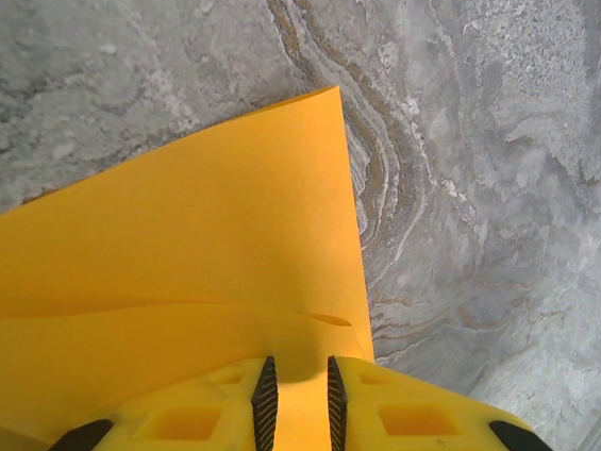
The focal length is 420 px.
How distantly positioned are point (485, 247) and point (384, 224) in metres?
0.063

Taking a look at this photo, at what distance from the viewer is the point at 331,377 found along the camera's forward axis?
0.081m

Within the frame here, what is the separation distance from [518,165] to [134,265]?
139 millimetres

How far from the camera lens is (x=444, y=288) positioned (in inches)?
5.45

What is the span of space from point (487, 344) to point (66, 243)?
16.8 centimetres

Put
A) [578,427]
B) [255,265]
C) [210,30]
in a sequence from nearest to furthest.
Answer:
[210,30], [255,265], [578,427]

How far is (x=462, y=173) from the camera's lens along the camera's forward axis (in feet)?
0.420

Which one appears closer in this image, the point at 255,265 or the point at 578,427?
the point at 255,265

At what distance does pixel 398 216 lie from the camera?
112mm

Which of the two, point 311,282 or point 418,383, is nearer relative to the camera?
point 418,383

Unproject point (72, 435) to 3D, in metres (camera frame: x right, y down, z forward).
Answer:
(-0.032, 0.030, 0.058)

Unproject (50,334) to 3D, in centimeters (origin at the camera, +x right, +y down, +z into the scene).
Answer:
(-4.0, 1.7, 6.5)

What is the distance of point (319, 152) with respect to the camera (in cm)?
8.8

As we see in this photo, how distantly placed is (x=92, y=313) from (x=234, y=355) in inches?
1.26

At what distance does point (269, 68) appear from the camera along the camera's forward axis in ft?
0.246

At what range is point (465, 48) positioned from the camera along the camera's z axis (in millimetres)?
113

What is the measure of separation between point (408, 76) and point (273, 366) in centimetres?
7.4

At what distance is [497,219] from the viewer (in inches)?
6.01

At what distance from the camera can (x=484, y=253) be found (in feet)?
0.499

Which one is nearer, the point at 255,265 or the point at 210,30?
the point at 210,30

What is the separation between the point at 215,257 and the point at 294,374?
41 millimetres

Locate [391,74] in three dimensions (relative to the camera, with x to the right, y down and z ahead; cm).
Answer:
(2.1, -3.5, 9.6)

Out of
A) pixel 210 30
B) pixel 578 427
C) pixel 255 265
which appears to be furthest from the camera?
pixel 578 427
